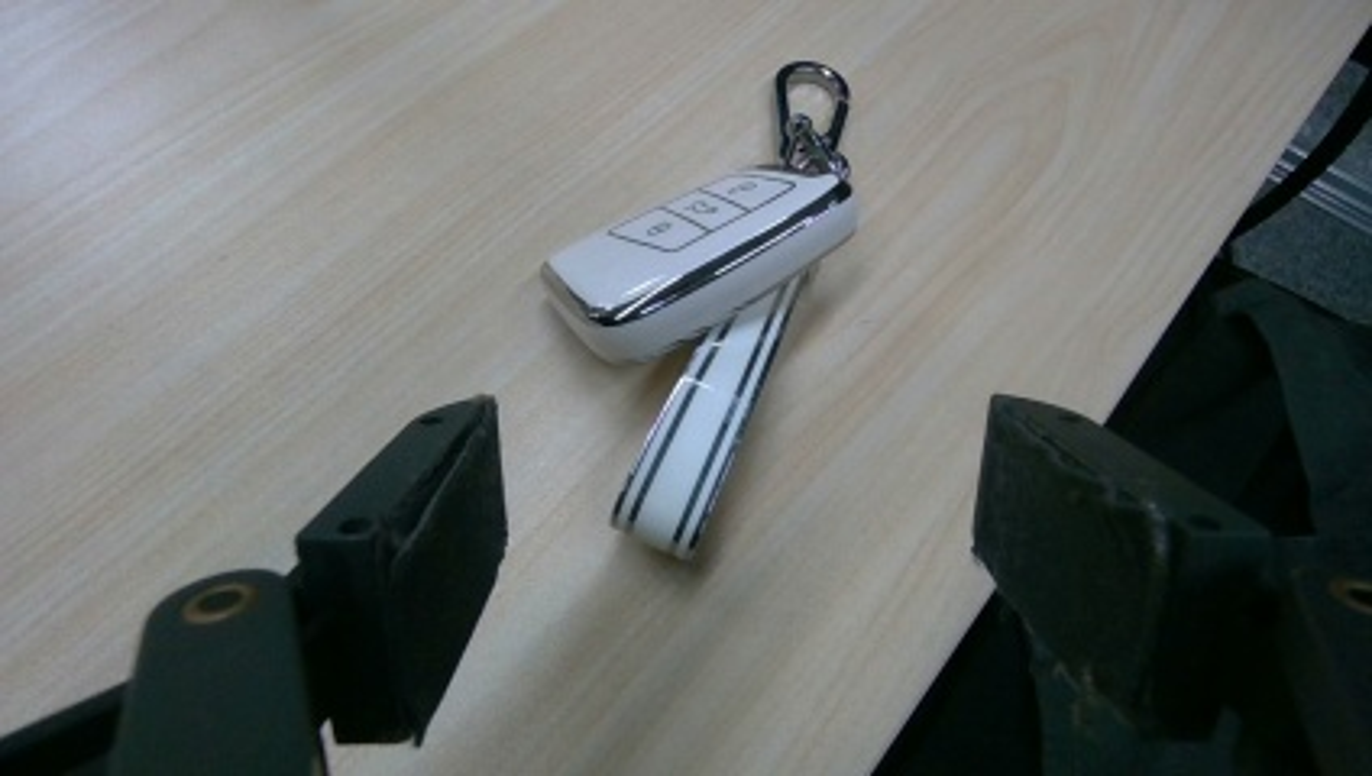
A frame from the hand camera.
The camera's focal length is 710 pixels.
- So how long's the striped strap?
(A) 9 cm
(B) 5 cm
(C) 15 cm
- B
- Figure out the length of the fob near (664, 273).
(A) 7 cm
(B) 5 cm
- A
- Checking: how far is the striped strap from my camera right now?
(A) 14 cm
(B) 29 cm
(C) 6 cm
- A
